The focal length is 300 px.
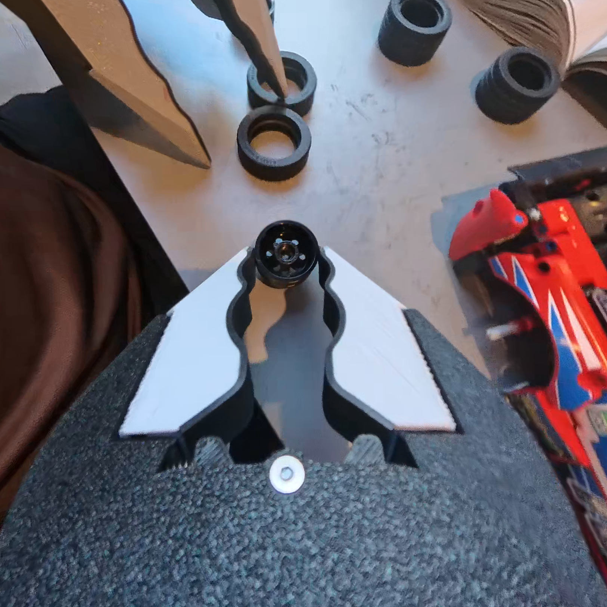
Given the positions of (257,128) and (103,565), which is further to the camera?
(257,128)

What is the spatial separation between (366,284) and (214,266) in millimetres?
87

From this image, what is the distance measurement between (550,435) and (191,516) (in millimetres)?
162

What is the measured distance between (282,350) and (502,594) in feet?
0.39

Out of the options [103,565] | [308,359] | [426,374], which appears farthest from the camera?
[308,359]

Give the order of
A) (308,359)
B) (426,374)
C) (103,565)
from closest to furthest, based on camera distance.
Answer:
(103,565), (426,374), (308,359)

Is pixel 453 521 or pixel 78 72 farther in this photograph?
pixel 78 72

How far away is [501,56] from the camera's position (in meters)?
0.19

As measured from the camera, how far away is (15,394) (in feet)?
0.44

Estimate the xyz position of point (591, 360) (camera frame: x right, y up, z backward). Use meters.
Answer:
(0.113, -0.021, -0.127)

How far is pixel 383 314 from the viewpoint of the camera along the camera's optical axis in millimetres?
96

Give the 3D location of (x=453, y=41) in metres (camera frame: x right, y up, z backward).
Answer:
(0.110, 0.195, -0.213)

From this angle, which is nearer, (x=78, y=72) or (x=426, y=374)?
(x=426, y=374)

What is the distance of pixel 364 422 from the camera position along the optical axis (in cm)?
7.0

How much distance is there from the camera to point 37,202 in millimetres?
156

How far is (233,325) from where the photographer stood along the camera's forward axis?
0.300ft

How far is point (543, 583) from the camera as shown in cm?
4.5

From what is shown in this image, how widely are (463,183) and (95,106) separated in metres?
0.23

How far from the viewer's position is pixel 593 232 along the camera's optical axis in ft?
0.45

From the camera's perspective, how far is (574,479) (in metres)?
0.15

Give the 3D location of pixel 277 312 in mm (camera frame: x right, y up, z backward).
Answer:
(-15, -4, -159)

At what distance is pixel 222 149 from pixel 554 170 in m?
0.17

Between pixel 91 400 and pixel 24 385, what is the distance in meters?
0.11
